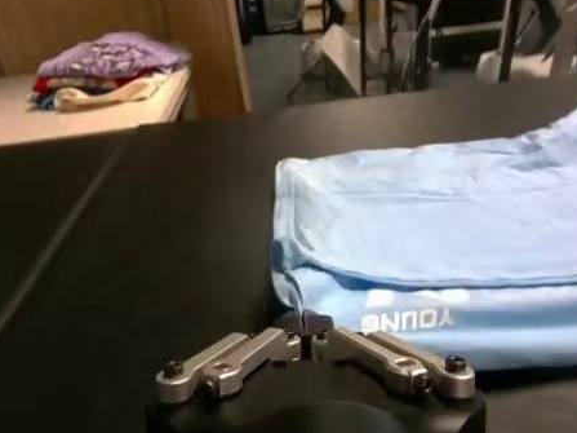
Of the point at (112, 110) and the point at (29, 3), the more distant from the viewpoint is the point at (29, 3).
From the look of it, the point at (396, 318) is 26.4cm from the camera.
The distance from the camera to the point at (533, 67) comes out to 246.6cm.
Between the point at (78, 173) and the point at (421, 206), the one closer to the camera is the point at (421, 206).
